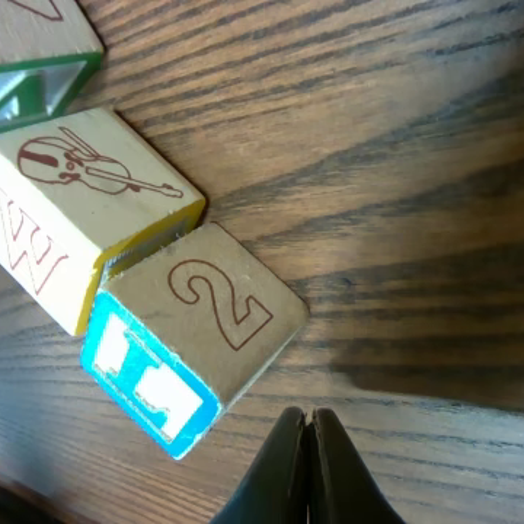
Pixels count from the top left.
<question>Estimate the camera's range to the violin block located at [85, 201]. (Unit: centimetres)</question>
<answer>From where the picture was taken, the violin block located at [85, 201] is about 8.4 cm away.</answer>
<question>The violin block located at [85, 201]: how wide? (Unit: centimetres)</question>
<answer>The breadth of the violin block located at [85, 201] is about 3.8 cm.</answer>
